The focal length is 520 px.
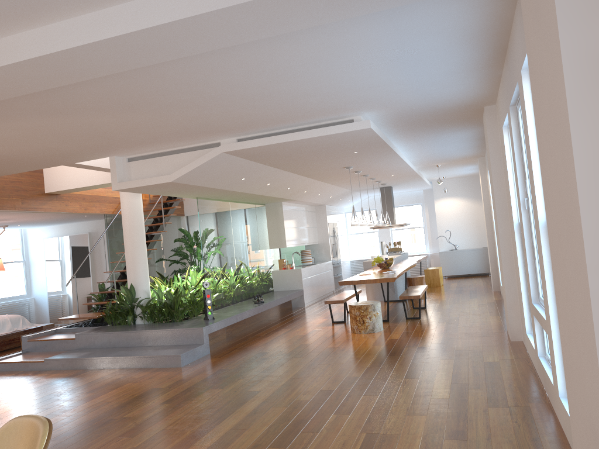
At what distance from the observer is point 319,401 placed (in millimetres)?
4384

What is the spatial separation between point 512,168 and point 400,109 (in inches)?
52.3

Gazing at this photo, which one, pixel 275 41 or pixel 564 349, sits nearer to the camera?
pixel 564 349

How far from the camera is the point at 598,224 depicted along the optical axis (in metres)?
1.44

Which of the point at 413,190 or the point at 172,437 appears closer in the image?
the point at 172,437

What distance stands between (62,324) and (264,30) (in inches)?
438

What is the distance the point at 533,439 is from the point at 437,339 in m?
3.17

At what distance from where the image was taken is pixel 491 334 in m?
6.36

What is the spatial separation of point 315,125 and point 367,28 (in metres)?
2.64

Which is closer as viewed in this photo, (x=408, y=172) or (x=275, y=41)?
(x=275, y=41)

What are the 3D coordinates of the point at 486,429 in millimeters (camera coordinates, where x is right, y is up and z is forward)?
(1239, -1359, 3439)

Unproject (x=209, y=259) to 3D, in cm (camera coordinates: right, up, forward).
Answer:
(-150, -58, 862)

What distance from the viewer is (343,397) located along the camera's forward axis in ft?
14.6

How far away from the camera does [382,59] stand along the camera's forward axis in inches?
158

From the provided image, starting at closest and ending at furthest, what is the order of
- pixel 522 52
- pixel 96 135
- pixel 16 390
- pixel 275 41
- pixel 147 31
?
pixel 147 31, pixel 522 52, pixel 275 41, pixel 96 135, pixel 16 390

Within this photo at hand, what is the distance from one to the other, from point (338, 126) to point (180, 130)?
1737 mm

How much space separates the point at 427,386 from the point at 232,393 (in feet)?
5.92

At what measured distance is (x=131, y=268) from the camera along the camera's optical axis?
7.95 metres

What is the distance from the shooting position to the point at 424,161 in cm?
1017

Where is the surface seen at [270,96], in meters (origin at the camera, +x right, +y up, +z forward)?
(-0.26, 1.16, 4.73)

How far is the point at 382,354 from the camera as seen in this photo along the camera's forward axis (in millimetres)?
5881

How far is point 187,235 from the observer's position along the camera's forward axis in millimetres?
11192

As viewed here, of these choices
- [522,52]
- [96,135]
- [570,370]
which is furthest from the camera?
[96,135]
